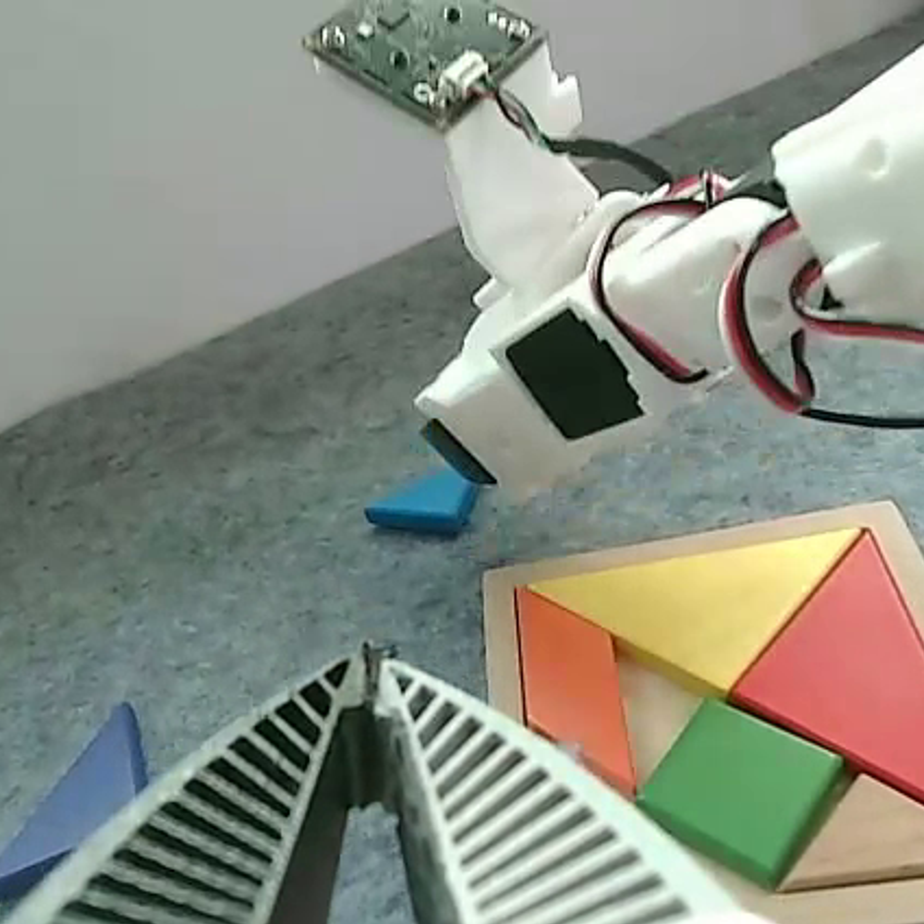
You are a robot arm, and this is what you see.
The vertical direction in the picture that takes the green square to the yellow triangle at pixel <711, 609> is up.
From the camera's view, relative to the red triangle at pixel <864, 687>, the orange parallelogram is on the left.
To place the orange parallelogram at the yellow triangle at pixel <711, 609>, the robot would have to move it horizontally to the right in the image.
Shifting the green square at pixel <737, 792> onto where the red triangle at pixel <864, 687> is means going, along the camera's axes, 34 mm right, 22 mm up and 12 mm forward.
